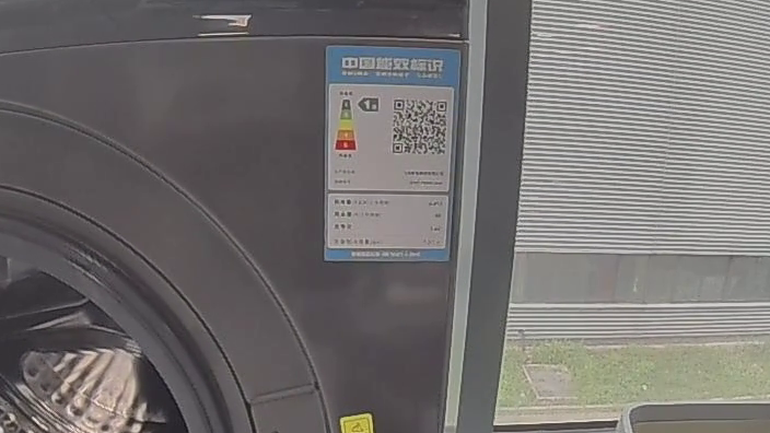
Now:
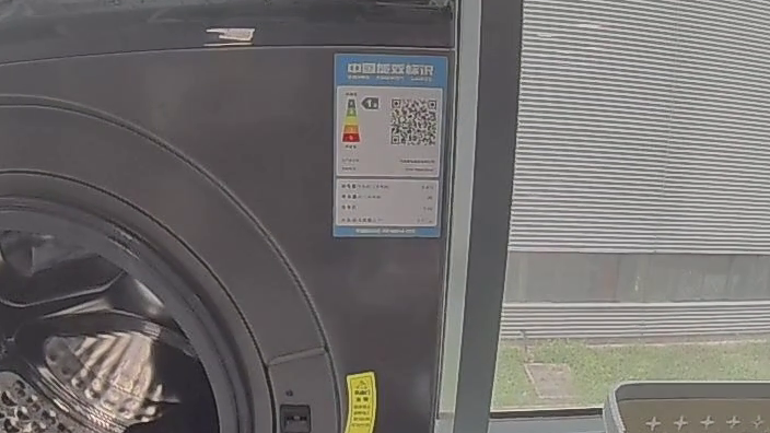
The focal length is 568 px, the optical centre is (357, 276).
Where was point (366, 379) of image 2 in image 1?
[363, 422]
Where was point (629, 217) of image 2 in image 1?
[638, 223]
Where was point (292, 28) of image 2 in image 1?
[283, 16]
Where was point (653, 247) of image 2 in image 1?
[663, 255]
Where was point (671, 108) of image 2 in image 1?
[682, 110]
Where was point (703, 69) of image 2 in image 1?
[716, 69]
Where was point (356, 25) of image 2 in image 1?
[354, 11]
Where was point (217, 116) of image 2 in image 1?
[189, 119]
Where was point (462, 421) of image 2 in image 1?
out of view
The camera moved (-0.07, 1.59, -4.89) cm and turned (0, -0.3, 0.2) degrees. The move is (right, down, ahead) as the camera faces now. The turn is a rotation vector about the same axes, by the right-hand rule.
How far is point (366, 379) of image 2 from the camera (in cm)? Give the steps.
In image 1: (363, 422)
Lens distortion: small
With the camera's turn undone = (363, 422) rotated by (0, 0.3, -0.2) degrees = (366, 422)
Shift in y = 422 - 379 = 43 px
Pixels from centre = 422 - 276 = 146 px
Depth = (focal length * move down - pixels from centre * move ahead) / shift = (568 * 1.59 - 146 * (-4.89)) / 43 = (903.12 - (-713.94)) / 43 = 1617.06 / 43 = 37.6 cm
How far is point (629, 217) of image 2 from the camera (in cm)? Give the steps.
In image 1: (638, 223)
Lens distortion: too large to triangulate
Depth by eye ~ 101.2 cm
